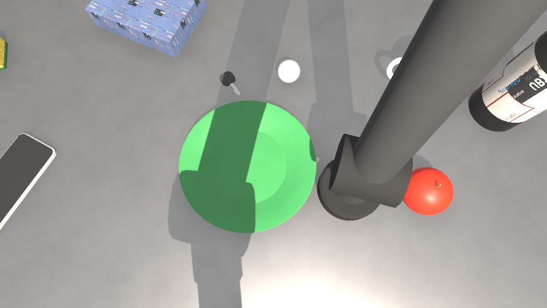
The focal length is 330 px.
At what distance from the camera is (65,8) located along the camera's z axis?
64.6 centimetres

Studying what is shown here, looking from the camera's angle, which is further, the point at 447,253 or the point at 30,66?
the point at 30,66

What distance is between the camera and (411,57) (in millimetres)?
240

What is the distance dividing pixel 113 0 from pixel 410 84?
56.7 cm

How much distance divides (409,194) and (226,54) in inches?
15.65

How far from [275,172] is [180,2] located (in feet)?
1.149

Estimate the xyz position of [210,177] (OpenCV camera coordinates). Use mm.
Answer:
(-103, 38, 539)

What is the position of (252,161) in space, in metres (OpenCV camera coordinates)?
(-0.035, 0.012, 0.548)

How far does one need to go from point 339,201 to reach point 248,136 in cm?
18.6

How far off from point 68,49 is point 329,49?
0.489 m

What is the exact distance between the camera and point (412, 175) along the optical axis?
49.2 cm

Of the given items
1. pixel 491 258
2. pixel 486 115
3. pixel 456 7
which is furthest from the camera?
pixel 486 115

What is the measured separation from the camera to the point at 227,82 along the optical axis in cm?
59.2

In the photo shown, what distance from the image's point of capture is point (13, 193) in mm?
528

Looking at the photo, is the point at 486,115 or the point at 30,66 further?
the point at 30,66

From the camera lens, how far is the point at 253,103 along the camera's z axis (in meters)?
0.561

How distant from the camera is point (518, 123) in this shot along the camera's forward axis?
53.5cm

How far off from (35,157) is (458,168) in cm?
69.9

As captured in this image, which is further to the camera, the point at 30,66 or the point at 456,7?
the point at 30,66

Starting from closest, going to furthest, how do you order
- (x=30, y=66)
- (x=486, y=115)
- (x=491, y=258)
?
(x=491, y=258) < (x=486, y=115) < (x=30, y=66)

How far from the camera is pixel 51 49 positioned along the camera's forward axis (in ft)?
2.028

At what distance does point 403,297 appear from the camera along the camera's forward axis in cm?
48.8

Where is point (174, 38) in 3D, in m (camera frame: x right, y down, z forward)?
(-0.173, -0.203, 0.580)
